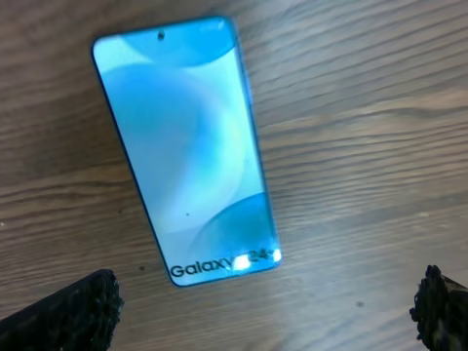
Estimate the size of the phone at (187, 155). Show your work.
True size: about 15.5 cm
Opposite edges: (160, 25), (214, 280)
Size in pixels = sqrt((214 - 160)^2 + (280 - 25)^2) = 261 px
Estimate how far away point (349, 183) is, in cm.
20.8
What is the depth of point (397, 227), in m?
0.224
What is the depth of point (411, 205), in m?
0.219
